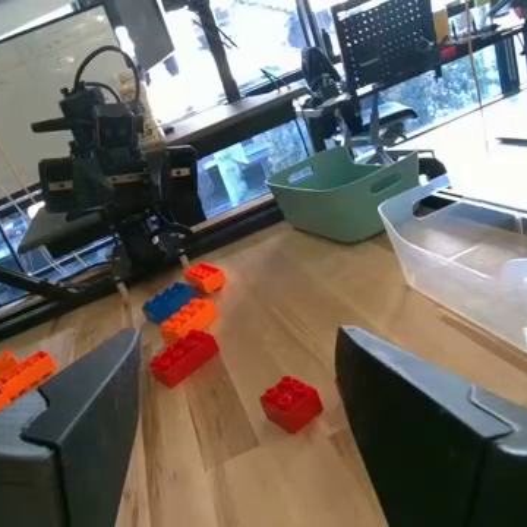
In OpenGL-style texture coordinates with v = 0 at the bottom of the image, which has the greater v, the orange oblong block at <195, 315> or the red block at <293, 407>?
Answer: The orange oblong block
Does the red block at <293, 407> fail to be nearer the camera than the orange oblong block at <195, 315>?
Answer: No
Suppose the red block at <293, 407> and the orange oblong block at <195, 315> trade spots. Would the red block at <293, 407> then be the one farther right in the image?
Answer: No
